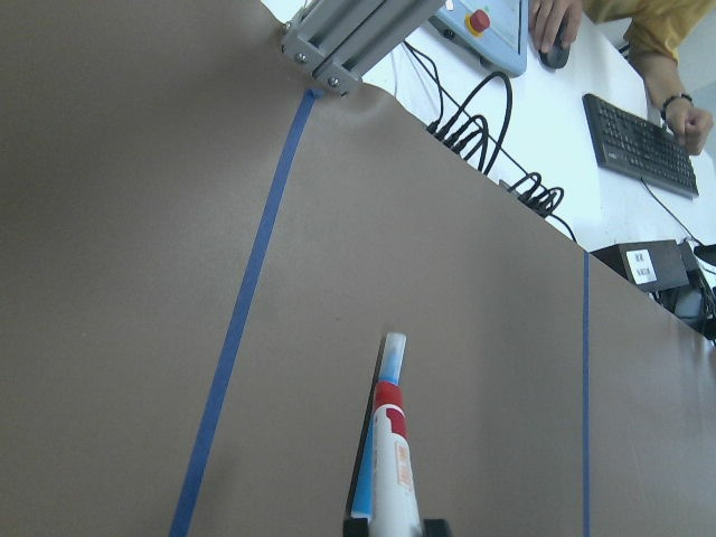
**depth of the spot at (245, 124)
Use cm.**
37.7 cm

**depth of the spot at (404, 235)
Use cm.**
45.0 cm

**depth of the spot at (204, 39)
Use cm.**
37.3 cm

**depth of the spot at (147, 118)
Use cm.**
33.2 cm

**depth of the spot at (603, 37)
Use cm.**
115.6 cm

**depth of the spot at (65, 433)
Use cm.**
26.1 cm

